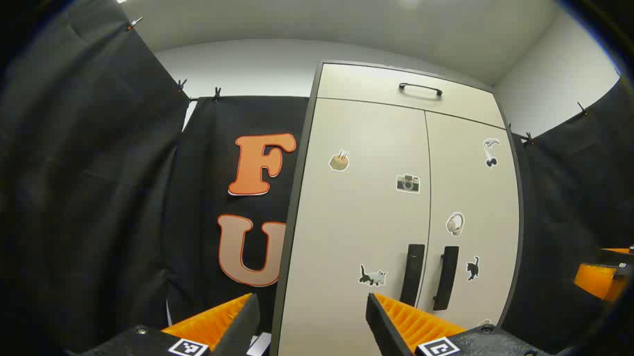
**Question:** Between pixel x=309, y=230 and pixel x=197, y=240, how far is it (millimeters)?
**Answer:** 689 mm.

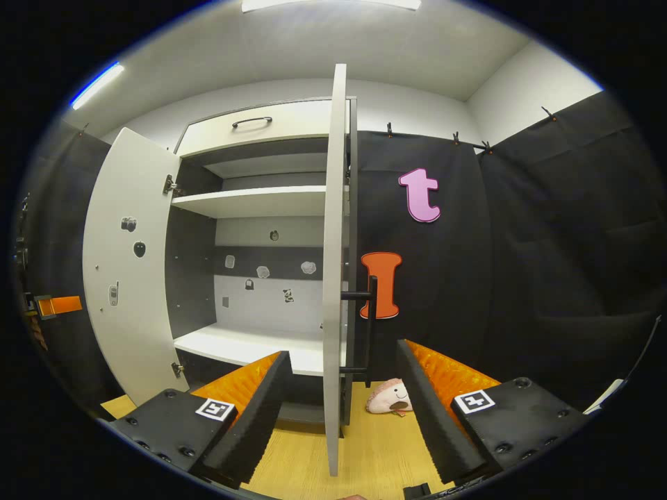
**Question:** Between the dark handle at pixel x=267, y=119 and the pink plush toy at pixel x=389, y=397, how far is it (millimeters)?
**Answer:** 1005 mm.

